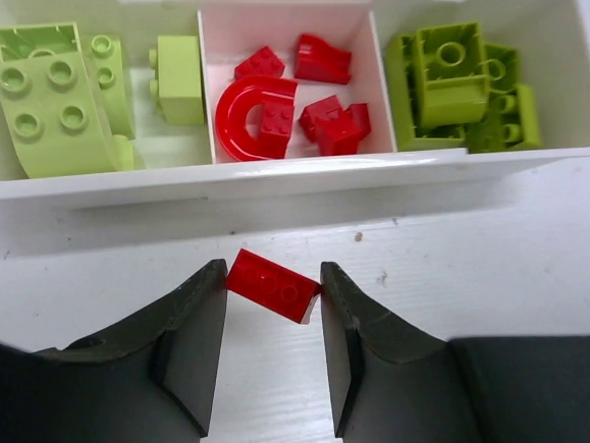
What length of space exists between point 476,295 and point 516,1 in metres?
0.164

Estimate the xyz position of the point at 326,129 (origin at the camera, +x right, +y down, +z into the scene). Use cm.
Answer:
(1.5, -4.5, 19.6)

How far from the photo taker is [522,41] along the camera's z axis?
234 mm

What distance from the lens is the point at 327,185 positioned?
0.669 feet

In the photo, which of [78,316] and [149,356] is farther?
[78,316]

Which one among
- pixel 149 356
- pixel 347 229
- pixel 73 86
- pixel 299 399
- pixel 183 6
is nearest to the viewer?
pixel 149 356

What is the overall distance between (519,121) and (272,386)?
0.612 ft

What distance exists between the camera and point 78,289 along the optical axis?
194 millimetres

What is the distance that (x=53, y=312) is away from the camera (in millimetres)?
190

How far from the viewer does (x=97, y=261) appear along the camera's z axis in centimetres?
19.8

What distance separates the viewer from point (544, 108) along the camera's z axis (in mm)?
226

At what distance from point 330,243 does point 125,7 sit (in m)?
0.151

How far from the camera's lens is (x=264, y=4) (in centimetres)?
19.1

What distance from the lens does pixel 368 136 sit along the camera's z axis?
0.217 metres

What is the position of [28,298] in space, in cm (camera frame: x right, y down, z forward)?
(-12.8, 3.7, 18.9)

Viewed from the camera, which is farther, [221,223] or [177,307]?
[221,223]

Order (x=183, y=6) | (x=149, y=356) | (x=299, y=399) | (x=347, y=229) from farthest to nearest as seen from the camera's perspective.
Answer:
(x=347, y=229), (x=299, y=399), (x=183, y=6), (x=149, y=356)

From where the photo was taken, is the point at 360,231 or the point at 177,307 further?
the point at 360,231

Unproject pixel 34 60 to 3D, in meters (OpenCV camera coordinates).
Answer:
(-0.094, -0.058, 0.143)

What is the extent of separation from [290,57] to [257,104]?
4.4cm

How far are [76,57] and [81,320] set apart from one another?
120 millimetres

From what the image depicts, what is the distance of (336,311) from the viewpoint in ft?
0.335

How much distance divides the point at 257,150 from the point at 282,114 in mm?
22
